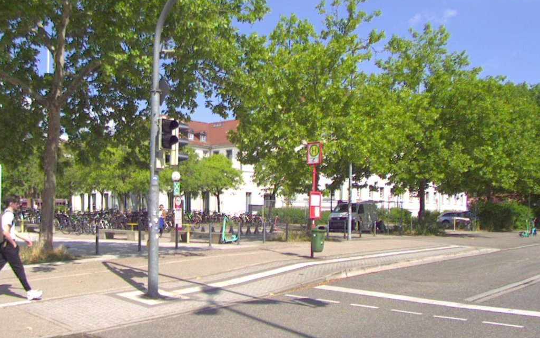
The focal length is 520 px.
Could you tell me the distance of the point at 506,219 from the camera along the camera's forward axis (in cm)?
4797

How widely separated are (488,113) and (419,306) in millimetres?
26137

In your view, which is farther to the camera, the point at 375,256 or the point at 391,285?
the point at 375,256

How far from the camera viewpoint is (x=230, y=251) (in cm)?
1538

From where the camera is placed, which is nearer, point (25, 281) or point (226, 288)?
point (25, 281)

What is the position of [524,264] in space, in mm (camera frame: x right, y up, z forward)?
(7538, -2845, 17295)

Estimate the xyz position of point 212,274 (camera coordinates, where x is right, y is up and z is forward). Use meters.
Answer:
(-1.30, -2.29, 11.67)

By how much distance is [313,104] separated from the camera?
73.3 feet

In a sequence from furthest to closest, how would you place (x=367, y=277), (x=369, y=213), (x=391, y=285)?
(x=369, y=213)
(x=367, y=277)
(x=391, y=285)

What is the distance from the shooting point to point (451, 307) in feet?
30.6

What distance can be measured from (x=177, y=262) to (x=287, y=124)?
9.31 m

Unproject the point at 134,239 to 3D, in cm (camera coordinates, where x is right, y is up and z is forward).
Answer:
(-595, -294, 2218)

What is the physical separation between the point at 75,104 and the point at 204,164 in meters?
22.8

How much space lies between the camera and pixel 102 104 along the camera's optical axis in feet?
52.8

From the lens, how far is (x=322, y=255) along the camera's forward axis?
1534cm

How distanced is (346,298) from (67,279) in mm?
5515

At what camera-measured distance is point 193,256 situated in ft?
45.9

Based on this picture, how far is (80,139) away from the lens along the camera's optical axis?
679 inches

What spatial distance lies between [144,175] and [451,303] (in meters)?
22.5

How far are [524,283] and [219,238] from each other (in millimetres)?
11168

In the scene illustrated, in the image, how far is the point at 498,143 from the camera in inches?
1252

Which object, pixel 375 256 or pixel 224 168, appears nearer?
pixel 375 256

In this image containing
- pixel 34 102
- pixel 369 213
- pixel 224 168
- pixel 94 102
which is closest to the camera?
pixel 34 102
